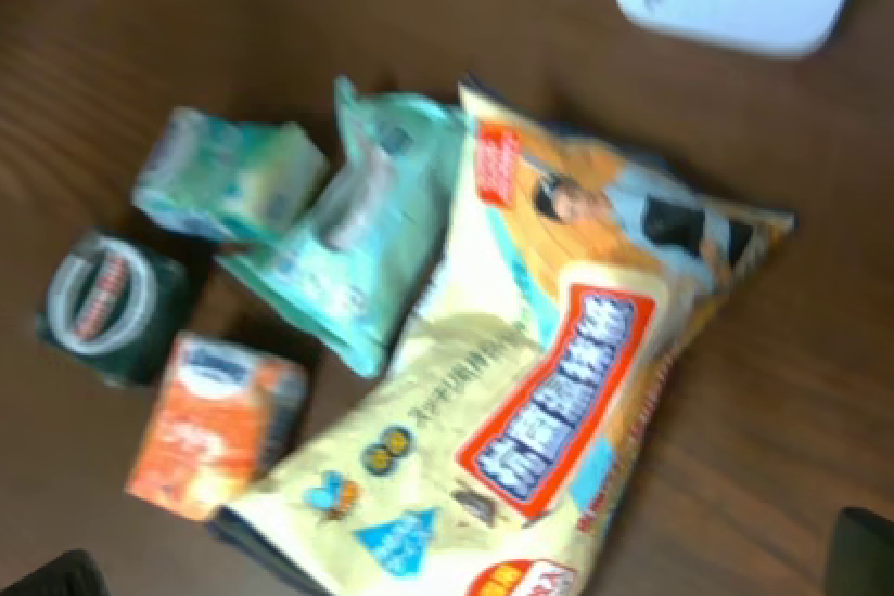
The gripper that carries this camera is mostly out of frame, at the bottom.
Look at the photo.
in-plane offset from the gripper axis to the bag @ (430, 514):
Left: 6 millimeters and down: 87 millimeters.
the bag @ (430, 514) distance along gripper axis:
124 millimeters.
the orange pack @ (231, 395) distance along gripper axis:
181 millimeters.
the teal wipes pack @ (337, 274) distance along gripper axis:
201 millimeters.
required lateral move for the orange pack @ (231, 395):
Left.
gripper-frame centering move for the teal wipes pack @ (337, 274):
Left: 45 millimeters and down: 26 millimeters.
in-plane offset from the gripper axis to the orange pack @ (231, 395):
Left: 89 millimeters and down: 72 millimeters.
